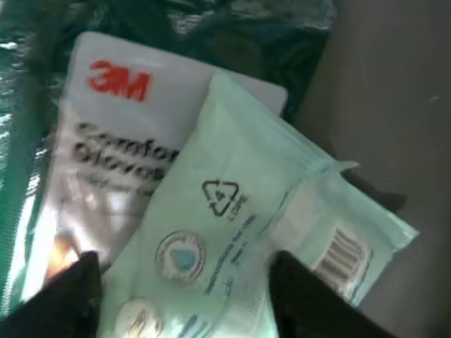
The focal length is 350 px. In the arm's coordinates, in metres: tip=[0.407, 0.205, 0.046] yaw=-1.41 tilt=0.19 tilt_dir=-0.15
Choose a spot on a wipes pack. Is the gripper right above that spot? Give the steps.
Wipes pack: pixel (252, 195)
Going straight down, the gripper lands at: (178, 269)
Error right in the picture ≈ 0.019 m
Error up in the picture ≈ 0.020 m
Picture right, in the arm's axes = (cos(yaw), sin(yaw)) = (cos(-1.41), sin(-1.41)) = (0.160, -0.987)
Picture up, in the arm's axes = (-sin(yaw), cos(yaw)) = (0.987, 0.160)
Move = error right * picture right + error up * picture up = 0.019 * (0.160, -0.987) + 0.020 * (0.987, 0.160) = (0.023, -0.016) m
Target = tip + move = (0.407, 0.205) + (0.023, -0.016) = (0.430, 0.189) m
Length of the move = sqrt(0.023^2 + (-0.016)^2) = 0.028 m
Lined up (within 0.02 m)? 0.028 >= 0.02, so no
